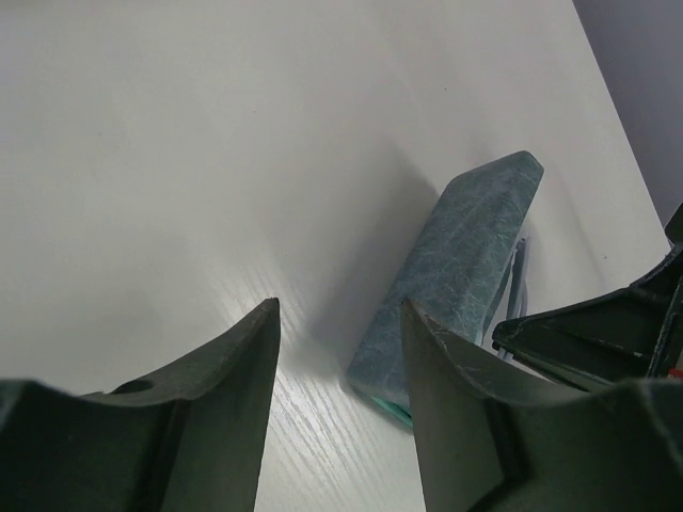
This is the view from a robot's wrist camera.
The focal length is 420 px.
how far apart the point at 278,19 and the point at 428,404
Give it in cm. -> approximately 24.7 cm
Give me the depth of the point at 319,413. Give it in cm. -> approximately 23.4 cm
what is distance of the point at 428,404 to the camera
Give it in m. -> approximately 0.106 m
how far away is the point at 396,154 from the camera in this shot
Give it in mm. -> approximately 292 mm
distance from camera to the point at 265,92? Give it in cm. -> approximately 24.5 cm
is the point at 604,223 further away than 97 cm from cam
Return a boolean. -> false
